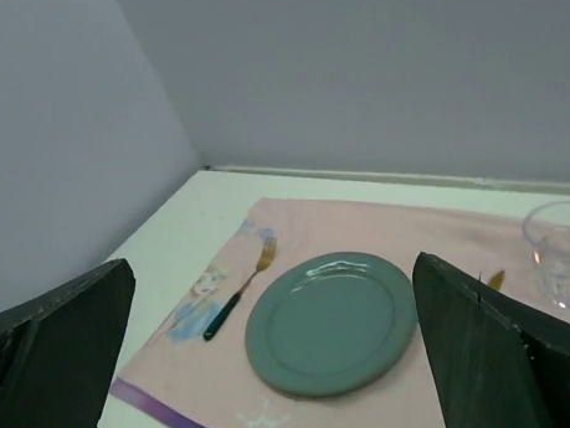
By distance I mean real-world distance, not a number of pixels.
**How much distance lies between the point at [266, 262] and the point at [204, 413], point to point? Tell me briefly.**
They're about 24.9 cm apart.

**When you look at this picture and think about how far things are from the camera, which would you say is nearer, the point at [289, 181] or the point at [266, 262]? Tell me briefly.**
I'd say the point at [266, 262].

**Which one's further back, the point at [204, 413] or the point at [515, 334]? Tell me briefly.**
The point at [204, 413] is the farther one.

